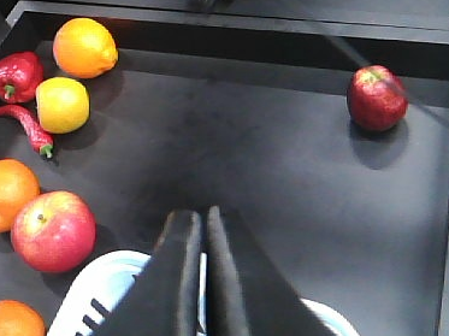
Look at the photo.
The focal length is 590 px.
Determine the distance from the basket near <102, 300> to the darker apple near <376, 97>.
38.8 cm
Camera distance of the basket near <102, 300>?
59.5 cm
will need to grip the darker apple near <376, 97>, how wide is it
6.9 cm
